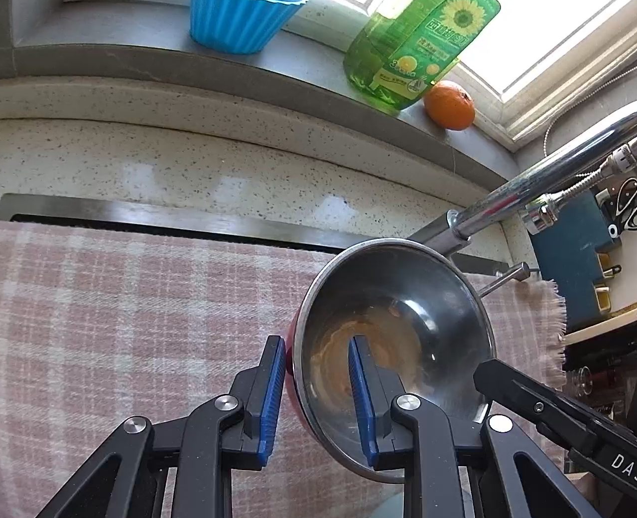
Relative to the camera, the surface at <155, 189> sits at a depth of 23.9 cm.
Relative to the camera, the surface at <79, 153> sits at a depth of 21.0 cm.
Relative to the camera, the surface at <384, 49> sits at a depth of 24.9 cm.
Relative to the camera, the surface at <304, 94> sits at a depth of 27.2 cm.
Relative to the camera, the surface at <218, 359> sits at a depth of 18.3 cm.
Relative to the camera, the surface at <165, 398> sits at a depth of 15.7 cm.
